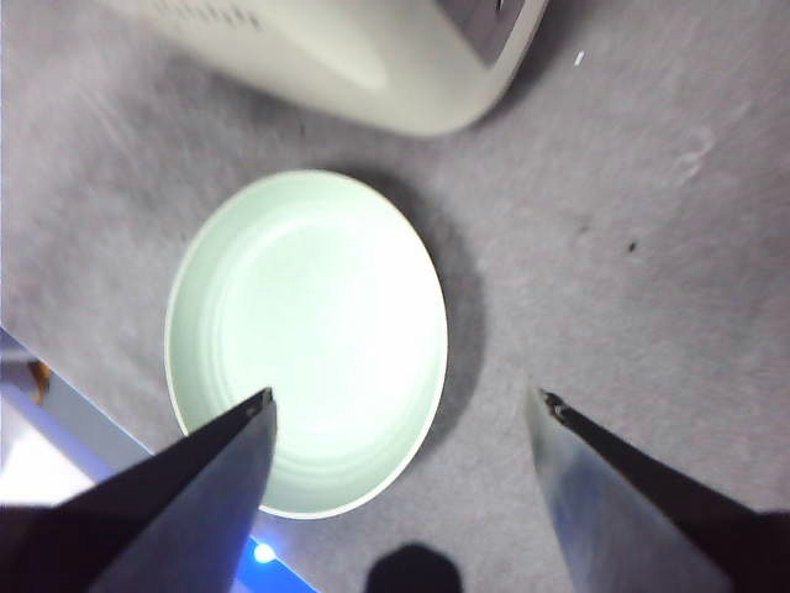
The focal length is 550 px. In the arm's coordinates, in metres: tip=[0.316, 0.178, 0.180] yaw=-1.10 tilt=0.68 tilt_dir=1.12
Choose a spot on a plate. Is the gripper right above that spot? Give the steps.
Plate: at (310, 334)
Where the gripper would land: (544, 392)
Gap right in the image ≈ -0.144 m
Gap up in the image ≈ 0.033 m
Image right, in the arm's axes = (cos(yaw), sin(yaw)) = (cos(-1.10), sin(-1.10)) = (0.454, -0.891)
Image up, in the arm's axes = (-sin(yaw), cos(yaw)) = (0.891, 0.454)
Move = gap right × image right + gap up × image up = -0.144 × (0.454, -0.891) + 0.033 × (0.891, 0.454) = (-0.036, 0.143) m
New position = tip + move = (0.316, 0.178) + (-0.036, 0.143) = (0.280, 0.321) m
Length of the move = √((-0.036)² + 0.143²) = 0.147 m
Lined up (within 0.02 m)? 0.147 ≥ 0.02, so no
